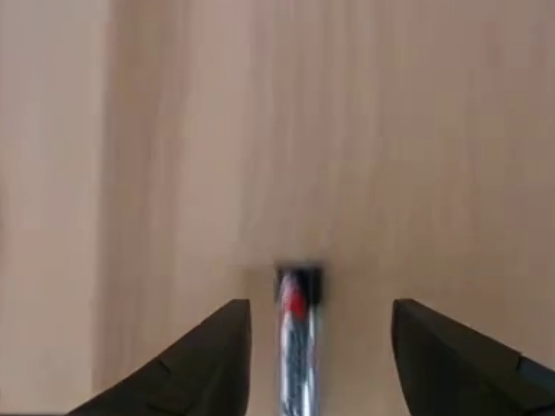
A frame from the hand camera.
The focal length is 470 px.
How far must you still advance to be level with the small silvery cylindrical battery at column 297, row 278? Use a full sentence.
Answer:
The axial distance from the jaws to the small silvery cylindrical battery is 1.2 inches.
